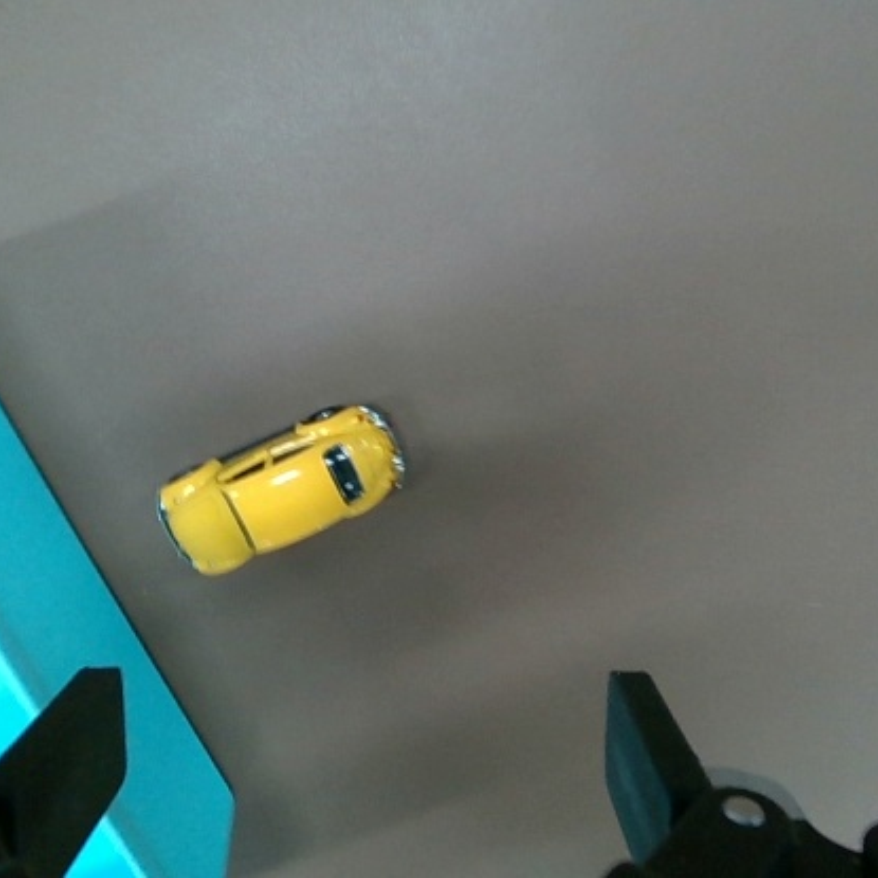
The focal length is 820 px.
Question: In the real world, how wide is the car?
[A] 4.5 centimeters
[B] 6.5 centimeters
[C] 9.2 centimeters
Answer: A

Question: Measure longest side of the car.
[A] 6.2 centimeters
[B] 10.5 centimeters
Answer: B

